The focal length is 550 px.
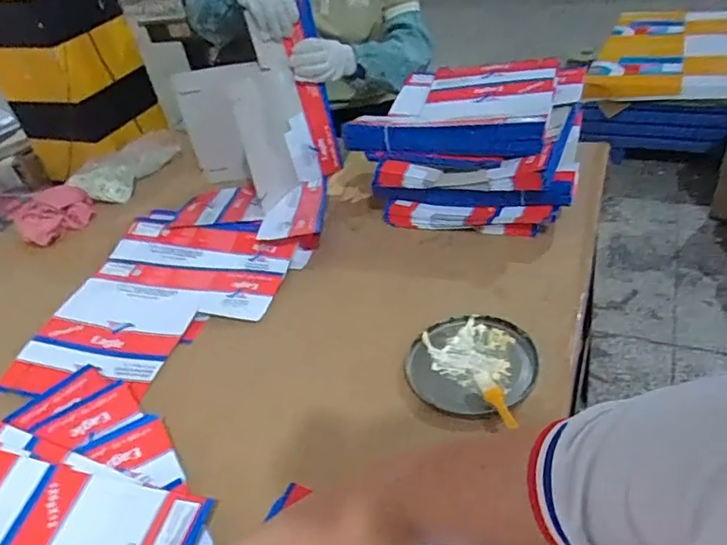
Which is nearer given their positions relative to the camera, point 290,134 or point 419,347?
point 419,347

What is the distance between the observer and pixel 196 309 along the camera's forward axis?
876 millimetres

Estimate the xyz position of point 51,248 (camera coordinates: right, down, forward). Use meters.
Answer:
(-0.642, -0.049, 1.142)

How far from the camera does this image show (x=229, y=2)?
1.040 m

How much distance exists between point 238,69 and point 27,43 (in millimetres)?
1553

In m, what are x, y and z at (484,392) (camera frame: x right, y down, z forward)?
(0.148, 0.147, 0.660)

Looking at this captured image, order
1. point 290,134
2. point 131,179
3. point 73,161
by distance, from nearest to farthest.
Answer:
point 290,134, point 131,179, point 73,161

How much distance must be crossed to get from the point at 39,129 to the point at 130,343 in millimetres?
2142

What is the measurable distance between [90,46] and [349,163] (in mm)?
1570

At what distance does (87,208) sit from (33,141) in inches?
63.84

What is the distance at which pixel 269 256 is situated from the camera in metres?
0.947

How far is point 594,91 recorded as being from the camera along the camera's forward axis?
91.48 inches

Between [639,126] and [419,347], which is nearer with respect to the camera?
[419,347]

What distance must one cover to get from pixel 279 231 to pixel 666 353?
1228 mm

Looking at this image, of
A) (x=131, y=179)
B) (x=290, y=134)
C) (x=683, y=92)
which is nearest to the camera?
(x=290, y=134)

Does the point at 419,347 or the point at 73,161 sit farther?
the point at 73,161

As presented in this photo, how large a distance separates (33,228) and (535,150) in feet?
3.246

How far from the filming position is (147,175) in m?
1.353

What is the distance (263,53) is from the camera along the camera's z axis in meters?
1.071

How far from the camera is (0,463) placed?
615 millimetres

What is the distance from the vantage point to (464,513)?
1.241 ft

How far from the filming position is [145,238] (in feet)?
3.360

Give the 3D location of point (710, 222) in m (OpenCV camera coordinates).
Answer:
(1.252, -0.178, 1.943)
